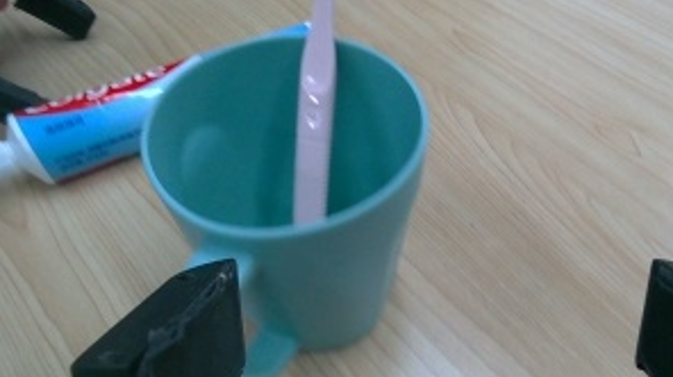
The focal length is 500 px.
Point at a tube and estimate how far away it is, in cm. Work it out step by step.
Location: (71, 135)
Edge pixels: (80, 94), (102, 165)
Size in the image = sqrt((102 - 80)**2 + (165 - 94)**2) = 74 px
Real size ~ 3.7 cm
Depth = focal length * real size / size in the image = 500 * 3.7 / 74 = 25.0 cm
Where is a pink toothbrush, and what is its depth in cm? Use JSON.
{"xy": [319, 60], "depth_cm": 16.7}
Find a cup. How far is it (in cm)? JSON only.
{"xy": [314, 266], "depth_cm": 14.7}
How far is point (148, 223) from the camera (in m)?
0.25
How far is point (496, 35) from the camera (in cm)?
34.6
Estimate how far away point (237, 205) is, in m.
0.21
